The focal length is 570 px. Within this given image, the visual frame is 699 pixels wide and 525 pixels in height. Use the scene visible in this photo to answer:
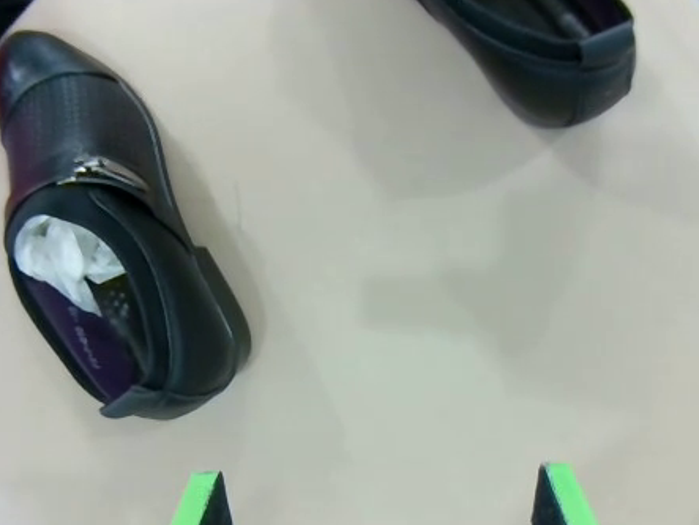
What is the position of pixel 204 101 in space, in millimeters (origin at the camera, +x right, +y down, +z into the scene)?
(-85, -95, 320)

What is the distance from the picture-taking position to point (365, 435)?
0.316m

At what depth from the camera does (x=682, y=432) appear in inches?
11.02

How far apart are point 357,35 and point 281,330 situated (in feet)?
0.558

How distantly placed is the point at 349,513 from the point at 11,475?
0.894 feet

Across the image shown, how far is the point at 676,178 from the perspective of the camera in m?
0.273

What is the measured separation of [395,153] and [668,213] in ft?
0.498

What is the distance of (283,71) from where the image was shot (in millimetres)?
310

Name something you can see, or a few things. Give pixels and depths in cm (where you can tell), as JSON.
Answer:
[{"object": "buckled shoe", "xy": [108, 276], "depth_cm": 27.2}, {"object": "plain shoe", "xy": [516, 8]}, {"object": "table", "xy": [469, 338], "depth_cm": 30.1}]

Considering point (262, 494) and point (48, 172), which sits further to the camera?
point (262, 494)

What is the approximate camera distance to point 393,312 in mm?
308

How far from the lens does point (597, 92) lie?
216mm

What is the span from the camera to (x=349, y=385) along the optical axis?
316 mm

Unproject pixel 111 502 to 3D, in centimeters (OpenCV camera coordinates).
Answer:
(-17.1, 16.5, 35.6)

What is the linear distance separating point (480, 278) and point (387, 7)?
158 millimetres

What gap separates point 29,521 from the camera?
1.231 feet

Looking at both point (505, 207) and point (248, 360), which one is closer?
point (505, 207)

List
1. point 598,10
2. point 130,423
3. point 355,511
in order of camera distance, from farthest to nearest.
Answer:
point 130,423, point 355,511, point 598,10
